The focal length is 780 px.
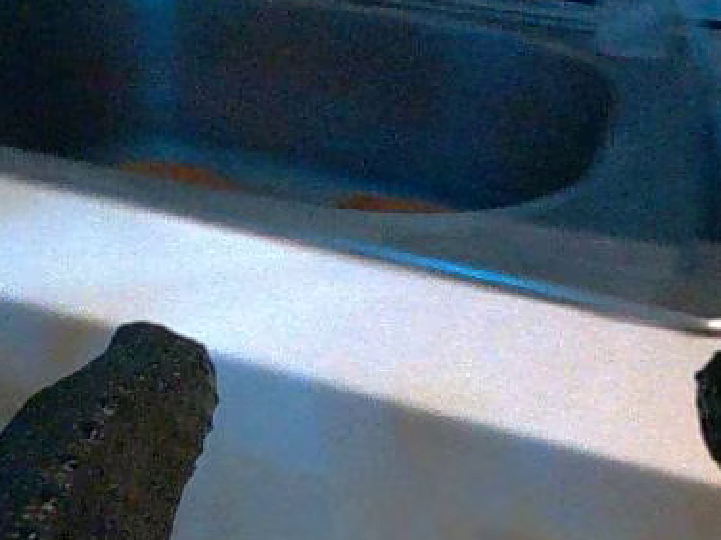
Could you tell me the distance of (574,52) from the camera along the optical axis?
0.521 meters

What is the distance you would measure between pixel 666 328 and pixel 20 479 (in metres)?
0.176

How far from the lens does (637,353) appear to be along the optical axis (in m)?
0.194

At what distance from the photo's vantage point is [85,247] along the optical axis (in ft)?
0.784

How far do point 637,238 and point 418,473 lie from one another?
0.424 feet

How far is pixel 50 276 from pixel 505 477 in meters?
0.140

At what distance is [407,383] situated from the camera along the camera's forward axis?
7.21 inches

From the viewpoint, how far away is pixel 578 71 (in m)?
0.507

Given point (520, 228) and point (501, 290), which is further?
point (520, 228)

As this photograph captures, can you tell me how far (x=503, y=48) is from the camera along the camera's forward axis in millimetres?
554

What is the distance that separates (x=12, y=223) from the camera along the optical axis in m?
0.253

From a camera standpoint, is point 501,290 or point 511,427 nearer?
point 511,427

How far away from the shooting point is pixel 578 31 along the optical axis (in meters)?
0.545

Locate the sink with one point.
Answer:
(240, 90)

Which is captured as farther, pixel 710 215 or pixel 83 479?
pixel 710 215

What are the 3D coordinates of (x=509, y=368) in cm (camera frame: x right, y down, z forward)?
(3.7, 2.4, 18.8)

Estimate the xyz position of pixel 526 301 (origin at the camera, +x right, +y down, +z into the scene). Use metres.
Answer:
(0.046, 0.009, 0.213)
